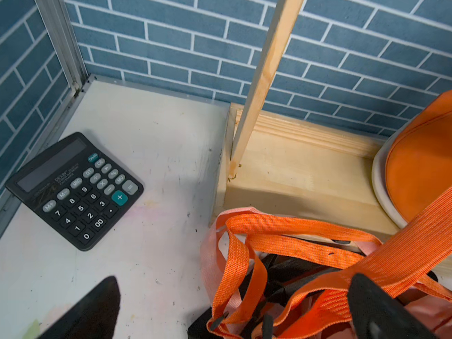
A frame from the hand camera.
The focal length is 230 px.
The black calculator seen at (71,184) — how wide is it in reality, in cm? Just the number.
14.9
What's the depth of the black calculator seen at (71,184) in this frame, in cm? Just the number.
34.5
